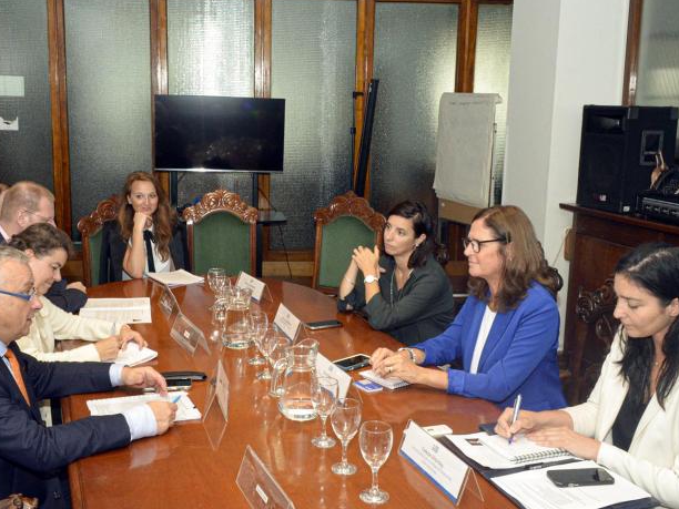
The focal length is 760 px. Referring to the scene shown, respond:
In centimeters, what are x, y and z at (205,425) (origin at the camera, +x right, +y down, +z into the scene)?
(-36, 46, 206)

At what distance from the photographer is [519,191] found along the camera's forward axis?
516cm

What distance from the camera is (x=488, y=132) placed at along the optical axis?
576 cm

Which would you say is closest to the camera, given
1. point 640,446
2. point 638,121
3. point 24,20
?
point 640,446

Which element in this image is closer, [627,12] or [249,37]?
[627,12]

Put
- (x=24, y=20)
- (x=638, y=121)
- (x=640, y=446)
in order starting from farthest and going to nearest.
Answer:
(x=24, y=20), (x=638, y=121), (x=640, y=446)

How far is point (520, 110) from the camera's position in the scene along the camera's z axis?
514 cm

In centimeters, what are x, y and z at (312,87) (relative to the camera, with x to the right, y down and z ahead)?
(-24, -145, 652)

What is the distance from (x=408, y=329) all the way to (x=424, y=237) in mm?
404

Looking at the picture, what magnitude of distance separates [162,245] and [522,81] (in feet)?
8.62

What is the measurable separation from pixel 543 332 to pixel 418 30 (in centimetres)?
452

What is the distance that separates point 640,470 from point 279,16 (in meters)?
5.29

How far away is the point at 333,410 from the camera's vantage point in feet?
5.94

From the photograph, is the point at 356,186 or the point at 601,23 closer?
the point at 601,23

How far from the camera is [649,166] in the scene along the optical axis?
14.2 ft

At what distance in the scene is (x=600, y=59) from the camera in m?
4.79

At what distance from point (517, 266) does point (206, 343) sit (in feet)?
3.71

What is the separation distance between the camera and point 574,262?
4.79 m

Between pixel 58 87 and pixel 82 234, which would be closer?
pixel 82 234

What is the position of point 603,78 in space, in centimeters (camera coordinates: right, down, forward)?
(164, -110, 481)

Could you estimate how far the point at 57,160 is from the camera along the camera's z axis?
244 inches

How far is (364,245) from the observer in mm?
4517

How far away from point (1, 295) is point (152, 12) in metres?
4.68
